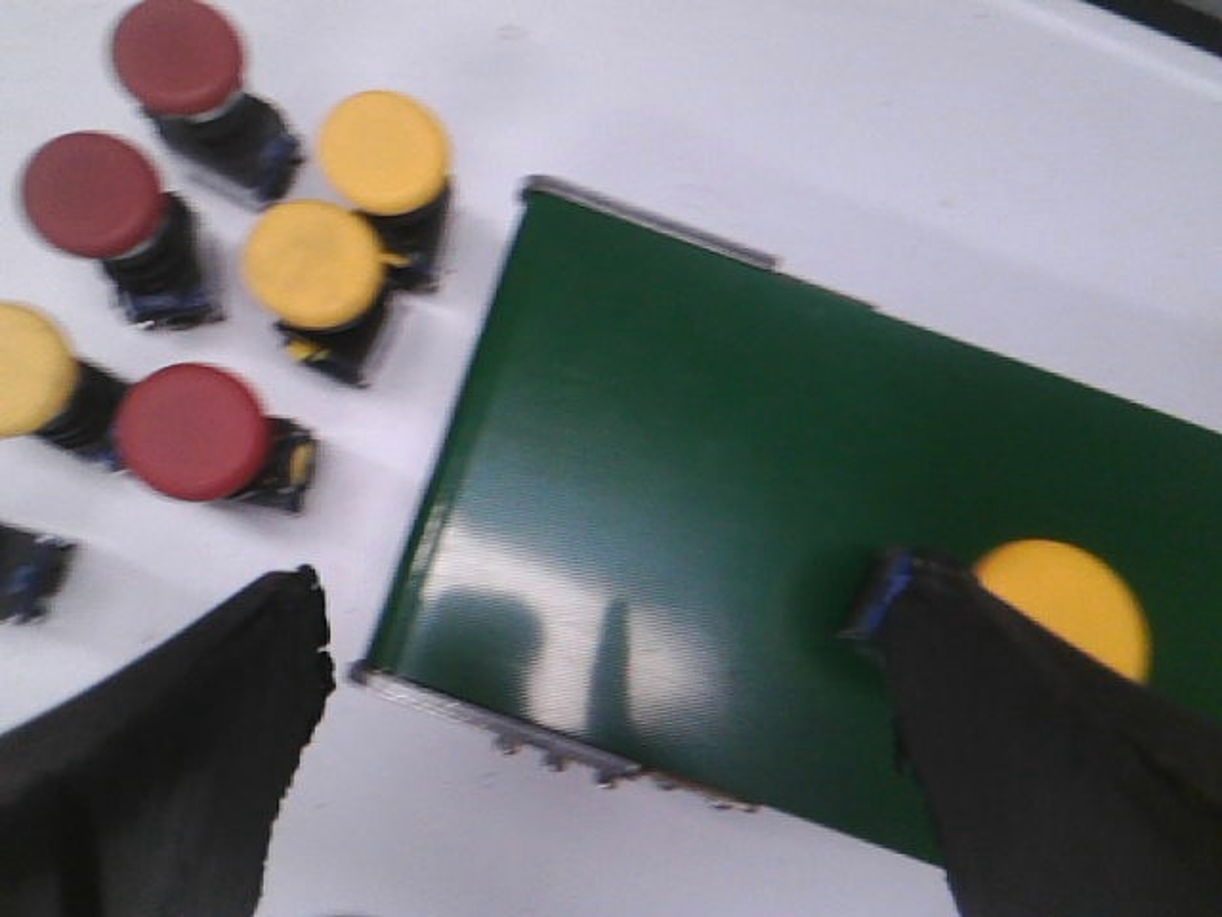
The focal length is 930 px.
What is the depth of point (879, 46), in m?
0.384
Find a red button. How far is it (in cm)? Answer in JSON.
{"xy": [193, 430], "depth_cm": 24.7}
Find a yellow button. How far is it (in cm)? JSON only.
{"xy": [384, 148], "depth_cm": 27.0}
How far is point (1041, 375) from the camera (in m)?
0.286
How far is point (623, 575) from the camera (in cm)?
25.9
